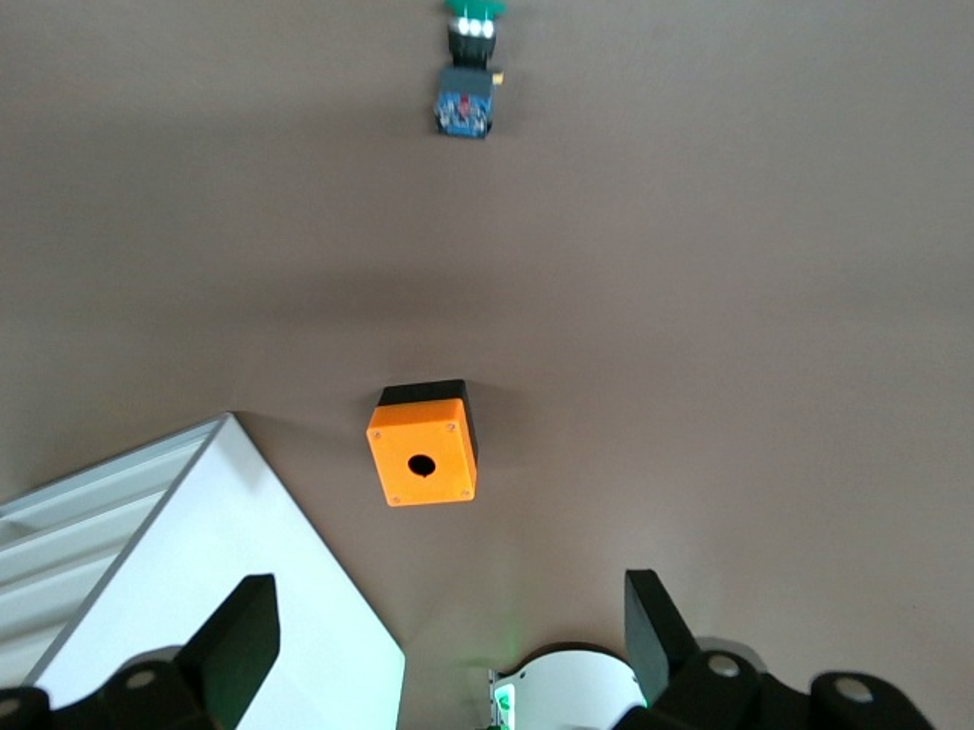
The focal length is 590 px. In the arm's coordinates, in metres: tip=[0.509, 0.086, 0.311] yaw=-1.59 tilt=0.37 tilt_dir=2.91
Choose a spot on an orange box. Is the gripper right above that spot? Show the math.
Orange box: pixel (423, 452)
Going straight down, the gripper lands at: (504, 255)
Gap right in the picture ≈ -0.058 m
Gap up in the picture ≈ -0.138 m
Picture right, in the arm's axes = (cos(yaw), sin(yaw)) = (cos(-1.59), sin(-1.59)) = (-0.019, -1.000)
Picture up, in the arm's axes = (-sin(yaw), cos(yaw)) = (1.000, -0.019)
Move = gap right · picture right + gap up · picture up = -0.058 · (-0.019, -1.000) + (-0.138) · (1.000, -0.019) = (-0.137, 0.061) m
Target = tip + move = (0.509, 0.086) + (-0.137, 0.061) = (0.372, 0.147) m
Length of the move = √((-0.137)² + 0.061²) = 0.150 m
Lined up (within 0.02 m)? 0.150 ≥ 0.02, so no
